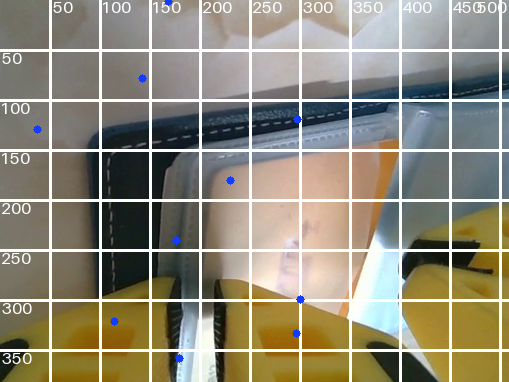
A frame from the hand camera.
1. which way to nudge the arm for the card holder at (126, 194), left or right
left
